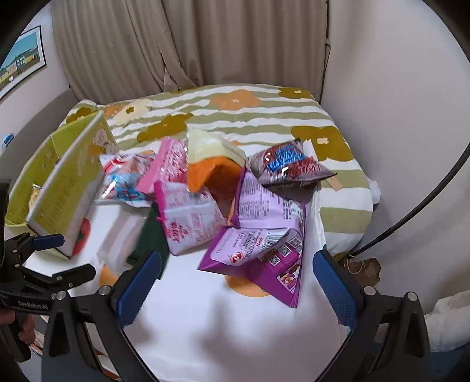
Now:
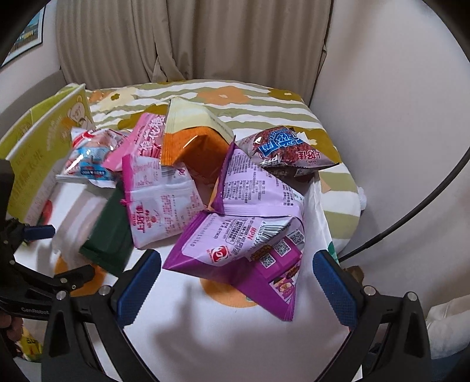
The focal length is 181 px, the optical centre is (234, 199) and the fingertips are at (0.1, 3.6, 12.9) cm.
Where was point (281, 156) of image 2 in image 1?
[286, 172]
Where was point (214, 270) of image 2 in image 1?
[234, 269]
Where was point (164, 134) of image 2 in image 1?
[187, 162]
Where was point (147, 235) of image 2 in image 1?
[181, 244]
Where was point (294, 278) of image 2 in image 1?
[295, 273]
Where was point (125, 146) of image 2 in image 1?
[153, 170]
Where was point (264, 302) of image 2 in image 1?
[274, 292]
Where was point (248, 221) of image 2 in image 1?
[256, 233]
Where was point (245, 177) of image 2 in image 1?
[254, 198]
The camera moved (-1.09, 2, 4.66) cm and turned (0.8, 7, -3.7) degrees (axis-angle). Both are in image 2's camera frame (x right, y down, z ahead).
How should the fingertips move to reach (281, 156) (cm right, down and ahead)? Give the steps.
In image 1: (286, 172)
Lens distortion: small
With the camera's turn undone = (286, 172) rotated by (-0.8, -7, 3.7) degrees = (264, 178)
Shift in y = 178 - 156 = 22 px
Pixels from centre = 178 - 199 = -21 px
Depth = (focal length * move down - pixels from centre * move ahead) / shift = (181 * 2 - (-21) * 4.66) / 22 = (362 - (-97.86)) / 22 = 459.86 / 22 = 20.9 cm
Right of the camera ~ 5.7 cm
Down from the camera ~ -5.3 cm
From the fingertips = (right, down, depth) - fingertips = (5.7, -5.3, 20.9) - (0.1, 3.6, 12.9) = (5.6, -8.9, 8.0) cm
If I closed now, would that point be between the fingertips? no
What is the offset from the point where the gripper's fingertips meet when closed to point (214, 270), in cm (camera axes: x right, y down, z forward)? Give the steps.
In image 1: (234, 269)
Lens distortion: small
With the camera's turn undone = (234, 269) rotated by (-0.8, -7, 3.7) degrees = (207, 272)
Shift in x = 207 - 214 = -7 px, too small to triangulate
Depth ~ 11.6 cm
Right of the camera ~ -1.4 cm
Down from the camera ~ 4.8 cm
From the fingertips = (right, down, depth) - fingertips = (-1.4, 4.8, 11.6) - (0.1, 3.6, 12.9) = (-1.5, 1.2, -1.3) cm
If I closed now, would that point be between the fingertips? yes
